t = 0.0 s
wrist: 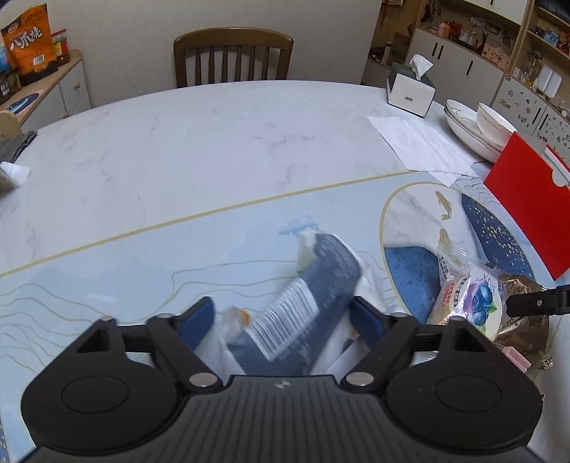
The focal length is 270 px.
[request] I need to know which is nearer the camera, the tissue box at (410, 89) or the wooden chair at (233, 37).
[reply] The tissue box
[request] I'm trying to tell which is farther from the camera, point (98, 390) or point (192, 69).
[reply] Point (192, 69)
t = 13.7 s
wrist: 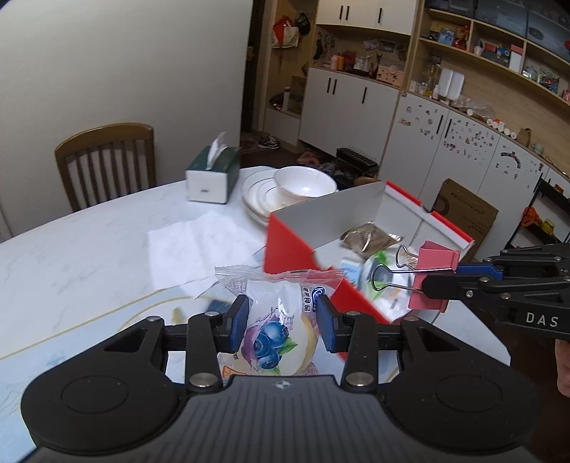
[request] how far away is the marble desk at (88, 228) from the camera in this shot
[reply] 432 millimeters
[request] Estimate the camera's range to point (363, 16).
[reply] 1552 millimeters
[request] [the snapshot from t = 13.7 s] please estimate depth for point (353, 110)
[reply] 2041 millimeters
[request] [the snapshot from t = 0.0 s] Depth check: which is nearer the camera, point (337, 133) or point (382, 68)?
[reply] Point (337, 133)
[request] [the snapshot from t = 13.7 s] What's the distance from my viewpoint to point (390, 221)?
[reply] 511 millimeters
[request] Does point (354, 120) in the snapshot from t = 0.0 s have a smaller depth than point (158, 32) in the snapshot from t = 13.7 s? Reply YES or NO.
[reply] YES
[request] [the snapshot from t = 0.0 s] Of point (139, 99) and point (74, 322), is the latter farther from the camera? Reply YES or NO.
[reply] NO
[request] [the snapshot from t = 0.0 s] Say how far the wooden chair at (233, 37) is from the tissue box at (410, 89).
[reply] 731 millimeters
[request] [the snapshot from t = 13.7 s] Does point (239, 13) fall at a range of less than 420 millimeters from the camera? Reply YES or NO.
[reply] NO
